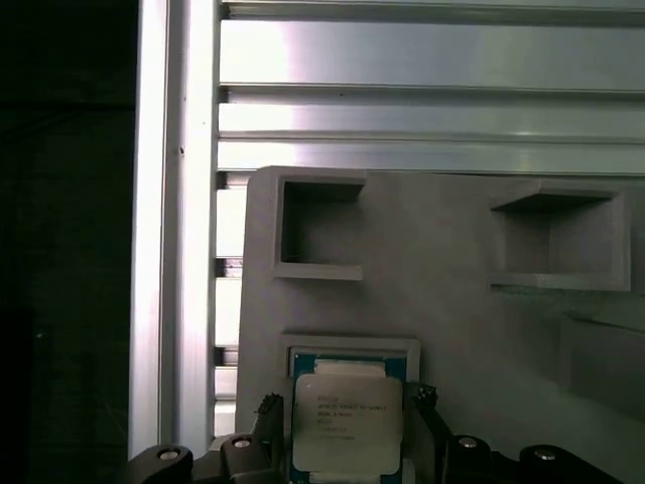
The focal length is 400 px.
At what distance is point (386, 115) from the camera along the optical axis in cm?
18.5

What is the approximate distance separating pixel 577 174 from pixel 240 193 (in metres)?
0.16

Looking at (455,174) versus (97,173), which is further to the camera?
(97,173)

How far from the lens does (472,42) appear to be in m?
0.19

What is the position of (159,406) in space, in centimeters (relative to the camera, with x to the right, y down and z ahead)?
(-7.3, 7.2, 17.8)

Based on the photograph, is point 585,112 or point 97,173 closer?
point 585,112

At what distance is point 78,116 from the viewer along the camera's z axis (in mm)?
1011

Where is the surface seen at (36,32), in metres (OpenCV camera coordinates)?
(-0.730, -0.551, 1.015)

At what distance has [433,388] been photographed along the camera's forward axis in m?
0.16

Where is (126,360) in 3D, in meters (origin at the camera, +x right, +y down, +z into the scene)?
(-0.484, 0.281, 0.986)

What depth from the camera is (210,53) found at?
0.18 meters

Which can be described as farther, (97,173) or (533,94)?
(97,173)

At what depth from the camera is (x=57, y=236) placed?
1003 mm

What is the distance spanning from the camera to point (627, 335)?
142 mm

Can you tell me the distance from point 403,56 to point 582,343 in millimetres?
148

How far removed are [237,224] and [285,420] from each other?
3.40 inches

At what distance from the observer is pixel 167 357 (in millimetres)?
180

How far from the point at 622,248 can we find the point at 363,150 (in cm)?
10.7

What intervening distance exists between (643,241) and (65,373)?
1171mm

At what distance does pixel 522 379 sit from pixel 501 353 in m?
0.01

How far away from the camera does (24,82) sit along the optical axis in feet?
3.32
